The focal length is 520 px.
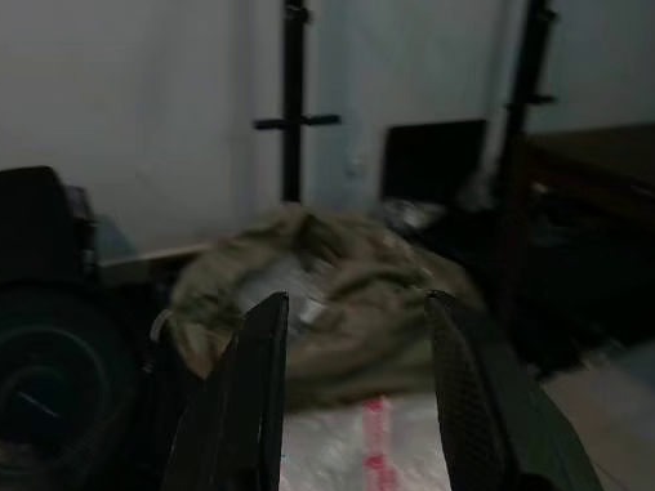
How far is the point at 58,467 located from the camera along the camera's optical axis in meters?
0.68

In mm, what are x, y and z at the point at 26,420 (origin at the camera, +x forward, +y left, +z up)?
(670, 392, -229)

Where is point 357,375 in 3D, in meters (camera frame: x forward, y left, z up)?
(0.926, -0.052, -0.227)

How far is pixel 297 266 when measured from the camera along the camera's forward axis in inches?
43.02

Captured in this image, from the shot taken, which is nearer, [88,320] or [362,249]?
[88,320]

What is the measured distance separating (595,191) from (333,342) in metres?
0.49

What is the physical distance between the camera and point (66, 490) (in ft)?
2.20

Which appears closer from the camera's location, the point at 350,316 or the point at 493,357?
the point at 493,357

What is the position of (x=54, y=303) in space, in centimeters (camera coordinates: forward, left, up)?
(69.4, 36.7, -7.8)

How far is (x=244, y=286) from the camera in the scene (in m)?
1.02

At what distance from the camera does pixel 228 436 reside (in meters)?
0.07

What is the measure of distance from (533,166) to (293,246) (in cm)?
48.9

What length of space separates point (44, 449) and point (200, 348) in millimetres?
275

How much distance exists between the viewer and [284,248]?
1104mm

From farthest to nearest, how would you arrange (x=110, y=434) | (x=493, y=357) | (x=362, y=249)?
(x=362, y=249), (x=110, y=434), (x=493, y=357)

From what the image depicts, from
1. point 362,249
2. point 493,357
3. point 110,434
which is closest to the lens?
point 493,357

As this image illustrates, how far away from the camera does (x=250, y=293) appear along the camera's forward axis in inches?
40.14

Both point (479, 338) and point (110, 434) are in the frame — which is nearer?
point (479, 338)

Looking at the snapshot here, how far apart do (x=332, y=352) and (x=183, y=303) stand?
269 mm

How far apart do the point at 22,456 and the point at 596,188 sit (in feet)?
3.06

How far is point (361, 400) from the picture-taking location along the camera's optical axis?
941 millimetres

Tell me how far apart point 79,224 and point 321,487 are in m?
0.81

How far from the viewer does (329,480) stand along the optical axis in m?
0.83
